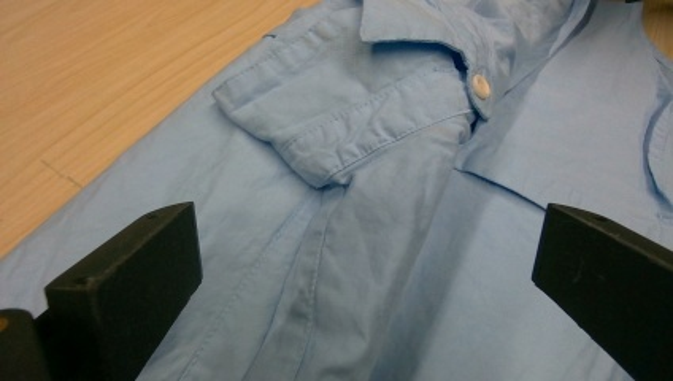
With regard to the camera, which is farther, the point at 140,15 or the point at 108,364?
the point at 140,15

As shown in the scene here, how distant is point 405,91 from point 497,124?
90 mm

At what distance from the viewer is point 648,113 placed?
8.90 inches

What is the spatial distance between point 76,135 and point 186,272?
0.593 feet

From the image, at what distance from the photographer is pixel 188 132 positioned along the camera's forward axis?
0.551ft

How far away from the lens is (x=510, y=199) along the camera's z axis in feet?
0.604

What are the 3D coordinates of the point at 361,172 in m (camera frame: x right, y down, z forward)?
(0.010, -0.008, 0.147)

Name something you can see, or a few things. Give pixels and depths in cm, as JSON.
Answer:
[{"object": "white button", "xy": [480, 86], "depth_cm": 15.9}, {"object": "collar", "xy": [413, 37], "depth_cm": 15.3}]

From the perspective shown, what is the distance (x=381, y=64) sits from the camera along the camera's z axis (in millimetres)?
164

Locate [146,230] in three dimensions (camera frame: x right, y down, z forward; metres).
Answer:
(-0.041, 0.009, 0.074)

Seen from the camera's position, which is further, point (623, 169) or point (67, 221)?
point (623, 169)

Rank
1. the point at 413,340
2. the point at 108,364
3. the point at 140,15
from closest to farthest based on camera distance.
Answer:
the point at 108,364, the point at 413,340, the point at 140,15

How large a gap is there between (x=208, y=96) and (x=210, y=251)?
0.277 ft

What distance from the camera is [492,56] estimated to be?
18.2 centimetres

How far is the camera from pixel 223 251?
14.5 centimetres

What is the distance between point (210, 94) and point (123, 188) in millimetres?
63

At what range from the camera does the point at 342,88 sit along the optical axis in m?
0.167

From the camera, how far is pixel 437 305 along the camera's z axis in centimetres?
15.4
